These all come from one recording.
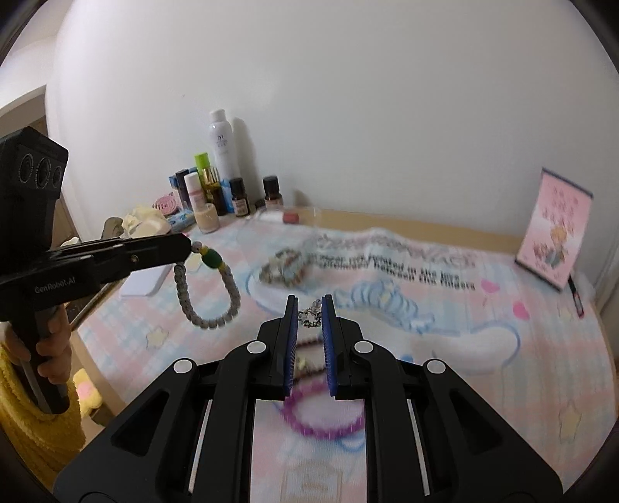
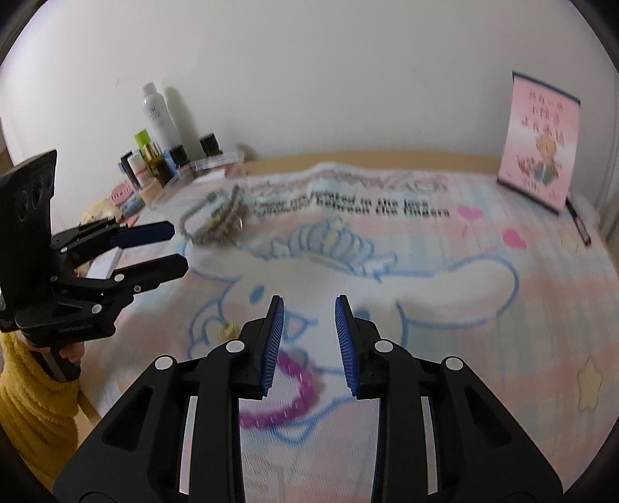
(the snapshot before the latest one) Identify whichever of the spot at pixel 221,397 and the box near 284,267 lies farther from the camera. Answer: box near 284,267
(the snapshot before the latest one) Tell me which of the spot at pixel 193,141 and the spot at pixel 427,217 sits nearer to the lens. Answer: spot at pixel 427,217
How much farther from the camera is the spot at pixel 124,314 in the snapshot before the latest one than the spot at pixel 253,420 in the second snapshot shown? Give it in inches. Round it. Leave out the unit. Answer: 6
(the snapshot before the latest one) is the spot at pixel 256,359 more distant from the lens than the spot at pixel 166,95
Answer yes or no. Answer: no
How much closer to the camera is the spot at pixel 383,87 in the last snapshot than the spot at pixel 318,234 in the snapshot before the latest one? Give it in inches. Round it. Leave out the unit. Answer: 4
